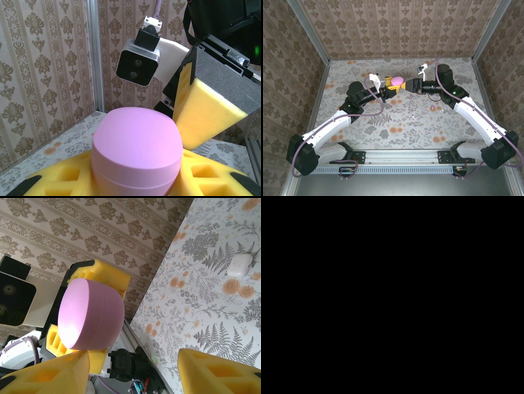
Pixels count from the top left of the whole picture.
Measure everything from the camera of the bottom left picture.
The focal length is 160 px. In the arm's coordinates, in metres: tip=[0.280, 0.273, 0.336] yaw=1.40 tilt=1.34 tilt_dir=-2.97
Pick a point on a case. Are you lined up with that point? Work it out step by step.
Case: pixel (90, 314)
Spot straight below the gripper: (133, 356)
Offset right in the picture ≈ 0.011 m (measured in the arm's xy plane; from this camera angle, the point appears left of the landing spot)
Offset up in the picture ≈ 0.010 m
Picture right, in the arm's axes = (cos(yaw), sin(yaw)) = (cos(1.40), sin(1.40)) = (0.170, 0.985)
Picture up, in the arm's axes = (-sin(yaw), cos(yaw)) = (-0.985, 0.170)
Move = offset right × picture right + offset up × picture up = 0.011 × (0.170, 0.985) + 0.010 × (-0.985, 0.170) = (-0.008, 0.013) m
Target = tip + move = (0.280, 0.273) + (-0.008, 0.013) = (0.272, 0.286) m
Distance to move = √((-0.008)² + 0.013²) = 0.015 m
Lined up (within 0.02 m)? 0.015 < 0.02, so yes
